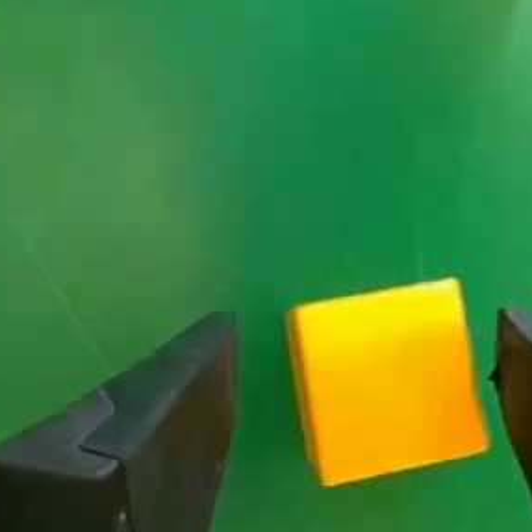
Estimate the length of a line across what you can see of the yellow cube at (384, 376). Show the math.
Actual span ≈ 3.2 cm
Edge pixels: (369, 291), (401, 472)
Span in pixels = √((401 - 369)² + (472 - 291)²) = 184 px
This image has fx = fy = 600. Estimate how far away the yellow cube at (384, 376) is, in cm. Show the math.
Distance = focal length × actual span / span in pixels = 600 × 3.2 / 184 = 10.4 cm
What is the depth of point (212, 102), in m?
0.134
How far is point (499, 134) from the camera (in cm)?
14.0
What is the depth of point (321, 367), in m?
0.107
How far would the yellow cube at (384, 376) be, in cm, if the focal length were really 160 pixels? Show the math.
Distance = focal length × actual span / span in pixels = 160 × 3.2 / 184 = 2.8 cm
